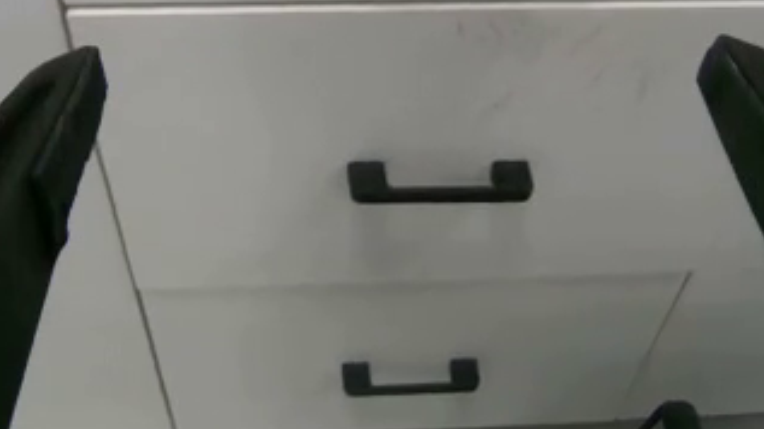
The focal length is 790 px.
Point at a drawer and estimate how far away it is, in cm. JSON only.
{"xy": [254, 345], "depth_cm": 51.9}
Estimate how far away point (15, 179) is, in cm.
9.6
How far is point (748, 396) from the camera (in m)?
0.608
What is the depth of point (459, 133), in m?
0.413
